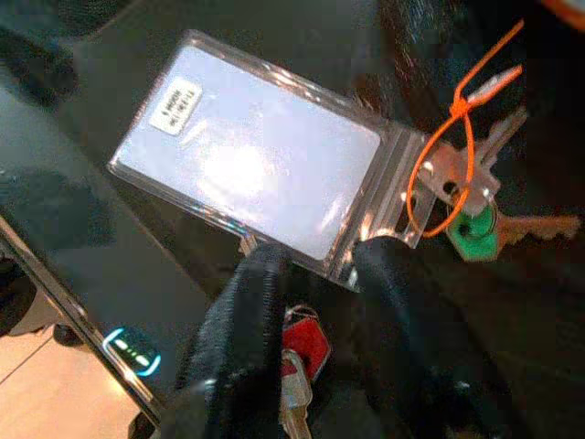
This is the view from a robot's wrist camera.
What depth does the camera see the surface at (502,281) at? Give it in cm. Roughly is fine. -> roughly 14cm
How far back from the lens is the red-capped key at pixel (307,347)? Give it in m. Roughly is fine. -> roughly 0.13m
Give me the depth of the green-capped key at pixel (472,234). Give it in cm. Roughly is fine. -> roughly 13cm
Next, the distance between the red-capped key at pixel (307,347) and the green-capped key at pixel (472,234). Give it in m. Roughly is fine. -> roughly 0.07m
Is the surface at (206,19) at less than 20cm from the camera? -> yes
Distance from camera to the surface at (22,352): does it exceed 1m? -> no
